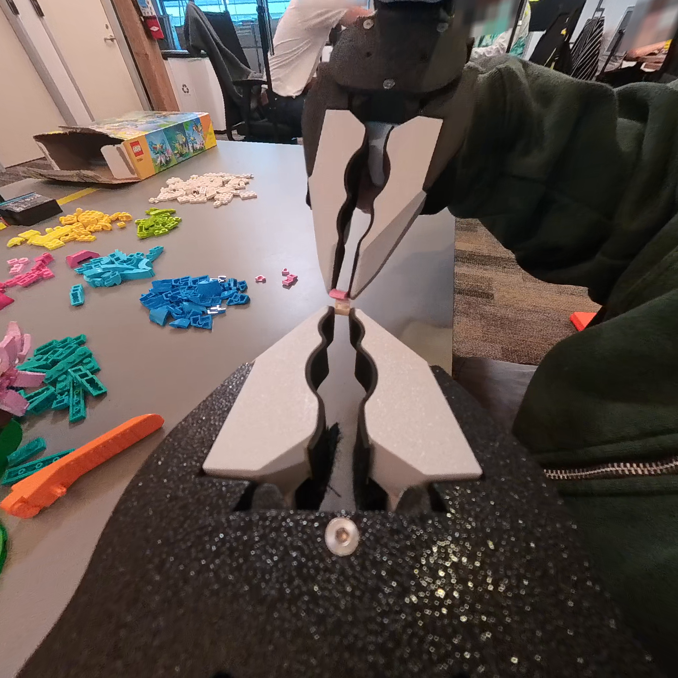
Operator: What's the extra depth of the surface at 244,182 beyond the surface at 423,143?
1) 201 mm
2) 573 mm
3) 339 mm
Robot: 3)
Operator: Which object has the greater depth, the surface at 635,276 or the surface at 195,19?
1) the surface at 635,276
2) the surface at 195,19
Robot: 2)
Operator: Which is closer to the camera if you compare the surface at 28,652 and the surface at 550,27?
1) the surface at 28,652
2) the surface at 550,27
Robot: 1)
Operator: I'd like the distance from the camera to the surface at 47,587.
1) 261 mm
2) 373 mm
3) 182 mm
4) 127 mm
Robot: 4)
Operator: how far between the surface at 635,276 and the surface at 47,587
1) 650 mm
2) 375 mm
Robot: 2)
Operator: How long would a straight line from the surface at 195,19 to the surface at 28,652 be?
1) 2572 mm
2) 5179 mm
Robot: 1)
